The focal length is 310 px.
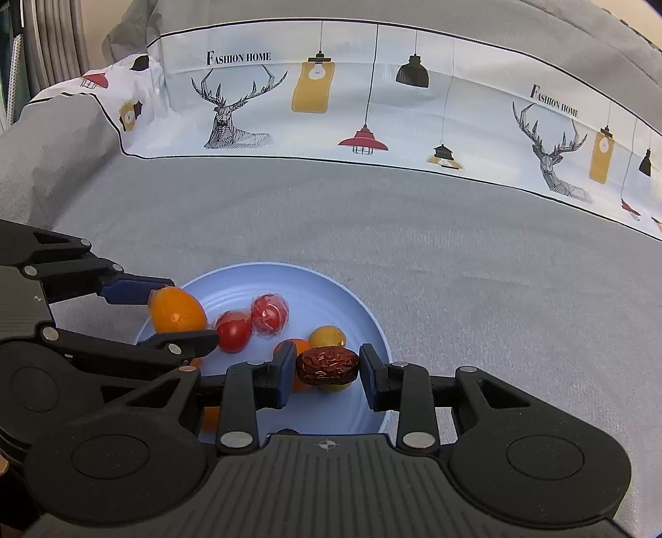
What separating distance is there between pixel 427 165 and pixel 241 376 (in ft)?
1.510

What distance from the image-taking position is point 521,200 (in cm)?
40.5

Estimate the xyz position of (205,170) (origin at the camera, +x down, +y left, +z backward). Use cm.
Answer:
(-16.7, 19.0, -43.2)

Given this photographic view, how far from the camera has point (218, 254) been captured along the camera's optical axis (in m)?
0.315

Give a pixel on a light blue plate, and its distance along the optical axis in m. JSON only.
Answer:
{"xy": [364, 314], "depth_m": 0.242}

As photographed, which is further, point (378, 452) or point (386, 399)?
point (386, 399)

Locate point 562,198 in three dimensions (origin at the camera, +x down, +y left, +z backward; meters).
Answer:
(-0.142, -0.417, -0.424)

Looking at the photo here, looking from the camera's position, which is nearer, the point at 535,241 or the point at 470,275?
the point at 470,275

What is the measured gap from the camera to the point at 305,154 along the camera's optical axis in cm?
46.3

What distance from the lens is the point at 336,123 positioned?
48.8 centimetres

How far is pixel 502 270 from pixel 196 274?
1.075ft

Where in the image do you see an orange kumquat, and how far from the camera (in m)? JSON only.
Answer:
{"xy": [177, 311], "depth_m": 0.166}

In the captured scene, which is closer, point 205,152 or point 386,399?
point 386,399

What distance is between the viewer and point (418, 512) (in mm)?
38

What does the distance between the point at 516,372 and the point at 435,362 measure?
8.0cm

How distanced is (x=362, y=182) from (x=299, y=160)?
109 millimetres

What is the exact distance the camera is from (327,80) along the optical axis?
461mm

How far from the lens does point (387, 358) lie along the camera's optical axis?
21.4 cm

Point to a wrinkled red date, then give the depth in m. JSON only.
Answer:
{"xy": [327, 366], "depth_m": 0.137}

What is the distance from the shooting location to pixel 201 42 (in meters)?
0.433
